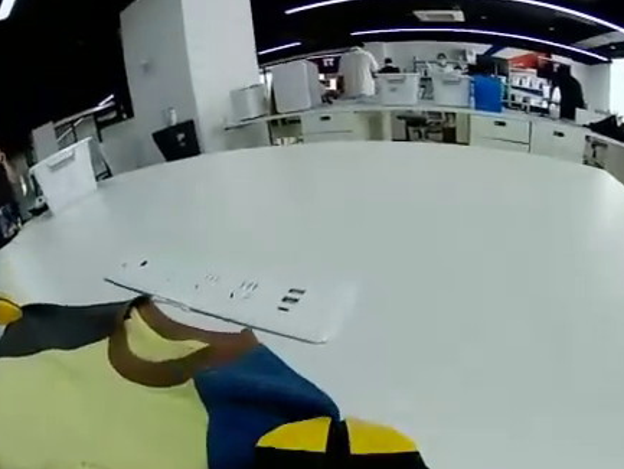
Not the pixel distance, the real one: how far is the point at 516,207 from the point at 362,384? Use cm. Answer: 30.4
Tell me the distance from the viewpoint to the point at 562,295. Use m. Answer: 0.172
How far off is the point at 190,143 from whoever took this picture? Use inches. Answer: 94.2
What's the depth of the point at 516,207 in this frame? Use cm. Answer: 31.3
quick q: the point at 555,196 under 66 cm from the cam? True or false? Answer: true
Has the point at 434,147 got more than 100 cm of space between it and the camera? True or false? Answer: false
